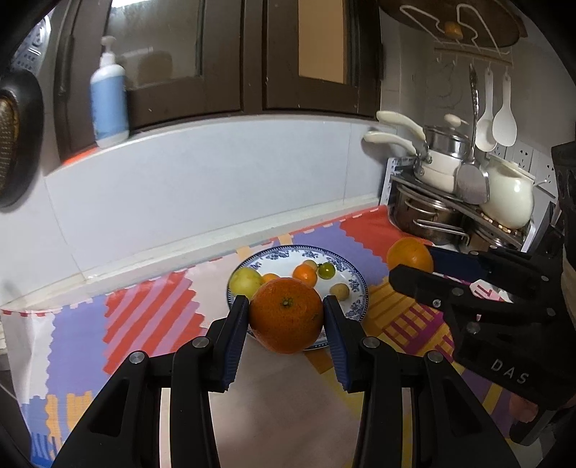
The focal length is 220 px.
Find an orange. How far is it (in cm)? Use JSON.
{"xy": [287, 312], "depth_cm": 9.4}
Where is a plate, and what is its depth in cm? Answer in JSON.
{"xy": [280, 260], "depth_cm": 39.7}
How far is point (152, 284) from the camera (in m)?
0.333
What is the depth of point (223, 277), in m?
0.363
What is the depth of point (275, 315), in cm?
9.4
